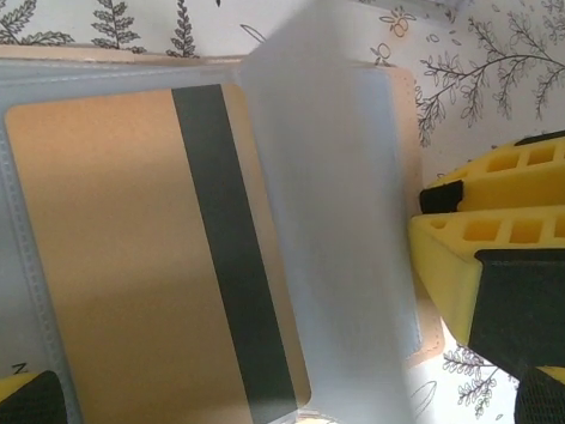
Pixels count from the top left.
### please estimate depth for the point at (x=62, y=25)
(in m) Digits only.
0.111

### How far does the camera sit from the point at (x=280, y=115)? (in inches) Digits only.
4.8

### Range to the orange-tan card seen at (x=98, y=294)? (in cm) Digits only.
10.1

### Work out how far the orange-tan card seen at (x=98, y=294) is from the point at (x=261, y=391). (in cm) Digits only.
4.8

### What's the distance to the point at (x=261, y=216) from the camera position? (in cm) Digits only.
12.4

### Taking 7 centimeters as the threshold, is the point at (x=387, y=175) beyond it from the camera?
yes

